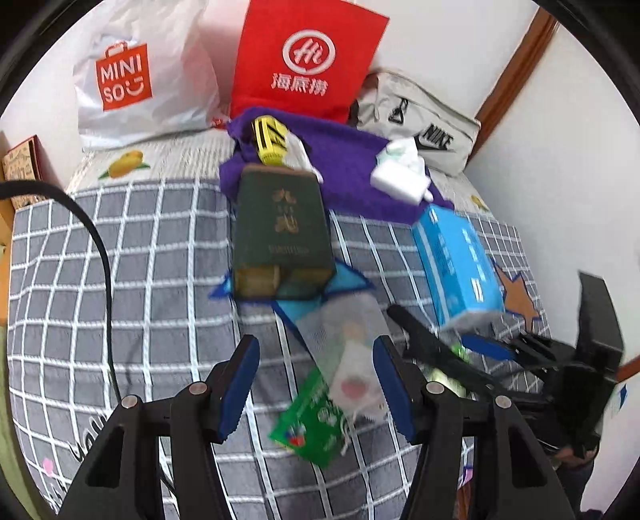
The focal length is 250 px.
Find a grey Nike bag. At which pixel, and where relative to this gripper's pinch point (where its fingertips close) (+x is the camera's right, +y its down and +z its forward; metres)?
(420, 124), offset (0.218, -0.354, 0.275)

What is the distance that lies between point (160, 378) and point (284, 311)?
0.127 meters

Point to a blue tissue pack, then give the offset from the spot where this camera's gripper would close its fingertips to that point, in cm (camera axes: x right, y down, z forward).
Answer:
(456, 260), offset (16.4, -5.5, 12.2)

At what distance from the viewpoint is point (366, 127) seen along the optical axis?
44.0 centimetres

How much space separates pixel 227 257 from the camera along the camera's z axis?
0.753 feet

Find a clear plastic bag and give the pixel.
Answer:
(344,332)

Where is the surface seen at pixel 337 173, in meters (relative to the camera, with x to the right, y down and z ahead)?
(0.032, -0.159, 0.348)

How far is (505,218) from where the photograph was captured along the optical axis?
1.916 ft

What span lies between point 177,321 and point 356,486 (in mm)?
212

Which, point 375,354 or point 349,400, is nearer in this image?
point 375,354

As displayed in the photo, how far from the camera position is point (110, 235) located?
19.3cm

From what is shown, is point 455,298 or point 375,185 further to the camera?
point 375,185

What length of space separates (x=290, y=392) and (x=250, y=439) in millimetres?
52

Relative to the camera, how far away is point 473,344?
0.199 meters

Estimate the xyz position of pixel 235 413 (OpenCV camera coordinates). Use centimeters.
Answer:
(-2.9, 4.9, 7.6)

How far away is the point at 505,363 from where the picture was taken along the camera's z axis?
25.5 cm

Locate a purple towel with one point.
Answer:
[352, 168]

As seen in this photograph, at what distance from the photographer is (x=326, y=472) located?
6.12 inches

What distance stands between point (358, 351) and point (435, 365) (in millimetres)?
88

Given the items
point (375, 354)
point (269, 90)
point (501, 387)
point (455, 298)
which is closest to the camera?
point (375, 354)

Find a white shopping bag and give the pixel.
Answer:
(140, 80)

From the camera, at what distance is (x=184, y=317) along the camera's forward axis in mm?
190

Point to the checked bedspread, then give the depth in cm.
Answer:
(160, 248), 20.9 cm
